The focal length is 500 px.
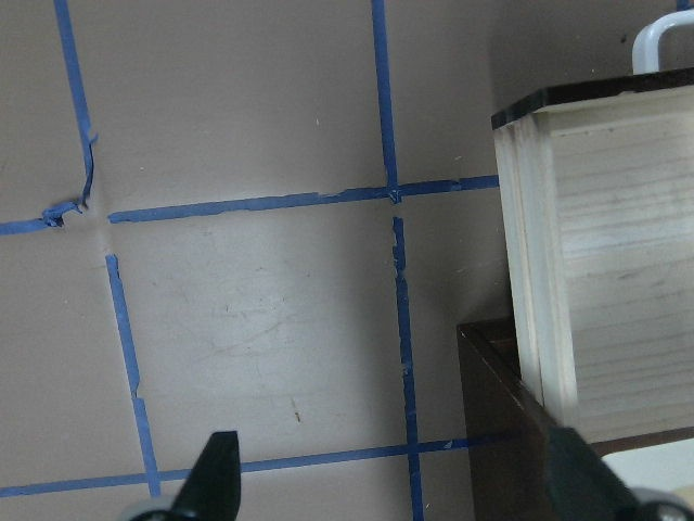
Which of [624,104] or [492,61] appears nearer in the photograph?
[624,104]

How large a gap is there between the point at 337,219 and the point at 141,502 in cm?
31.8

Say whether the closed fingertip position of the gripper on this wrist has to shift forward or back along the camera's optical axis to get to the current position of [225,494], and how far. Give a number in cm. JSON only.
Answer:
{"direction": "back", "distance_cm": 3.0}

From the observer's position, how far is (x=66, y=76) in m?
0.39

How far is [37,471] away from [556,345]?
1.503 feet

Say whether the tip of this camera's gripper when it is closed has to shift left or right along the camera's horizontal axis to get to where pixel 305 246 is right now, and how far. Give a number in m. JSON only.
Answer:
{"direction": "left", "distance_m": 0.050}

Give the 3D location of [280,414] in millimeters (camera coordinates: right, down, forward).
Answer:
(-63, 137, 454)

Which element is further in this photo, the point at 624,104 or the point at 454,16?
the point at 454,16

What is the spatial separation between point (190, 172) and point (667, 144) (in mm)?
341

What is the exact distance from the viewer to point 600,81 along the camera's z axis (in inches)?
9.31

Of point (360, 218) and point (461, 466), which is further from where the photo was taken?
point (461, 466)

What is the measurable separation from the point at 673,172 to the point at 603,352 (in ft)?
0.40

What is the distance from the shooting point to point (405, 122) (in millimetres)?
410

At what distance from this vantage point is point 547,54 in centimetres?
40.4

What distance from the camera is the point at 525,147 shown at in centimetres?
27.7

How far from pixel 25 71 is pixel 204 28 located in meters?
0.14

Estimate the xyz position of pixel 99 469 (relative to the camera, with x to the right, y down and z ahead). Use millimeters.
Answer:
(-228, 188, 457)

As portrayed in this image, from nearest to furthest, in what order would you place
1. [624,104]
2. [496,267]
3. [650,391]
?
[624,104], [650,391], [496,267]

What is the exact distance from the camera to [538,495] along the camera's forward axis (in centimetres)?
30.1

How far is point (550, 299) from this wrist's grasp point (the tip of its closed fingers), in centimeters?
16.1

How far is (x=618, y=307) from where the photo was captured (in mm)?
320

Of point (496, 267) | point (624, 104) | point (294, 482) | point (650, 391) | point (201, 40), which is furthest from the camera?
point (294, 482)

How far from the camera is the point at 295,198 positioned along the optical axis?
0.42 metres

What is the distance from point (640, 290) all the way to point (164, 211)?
1.169ft

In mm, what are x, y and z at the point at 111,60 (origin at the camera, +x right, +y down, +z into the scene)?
(-186, -158, 391)

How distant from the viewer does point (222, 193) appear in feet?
1.36

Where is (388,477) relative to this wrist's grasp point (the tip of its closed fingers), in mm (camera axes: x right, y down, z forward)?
(24, 143, 311)
